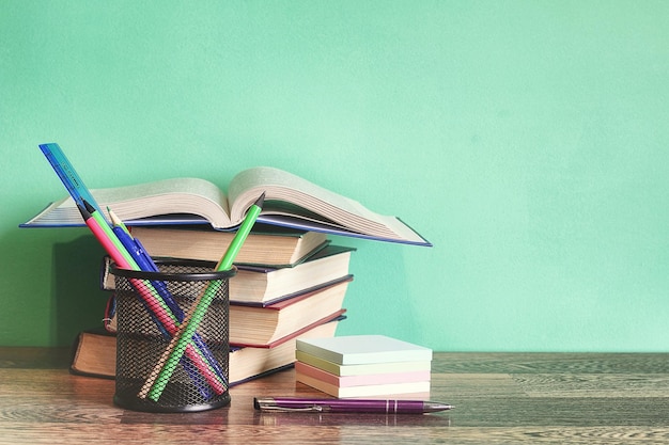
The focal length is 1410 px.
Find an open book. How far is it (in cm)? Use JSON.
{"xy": [235, 205], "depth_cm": 103.2}
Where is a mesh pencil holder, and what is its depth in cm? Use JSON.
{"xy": [159, 330], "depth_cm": 97.7}
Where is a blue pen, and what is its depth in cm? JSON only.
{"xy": [158, 285], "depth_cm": 97.9}
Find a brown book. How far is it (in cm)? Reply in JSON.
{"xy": [238, 365], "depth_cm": 105.5}
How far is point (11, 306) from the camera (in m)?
1.219
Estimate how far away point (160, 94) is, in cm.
121.5
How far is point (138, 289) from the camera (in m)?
0.972
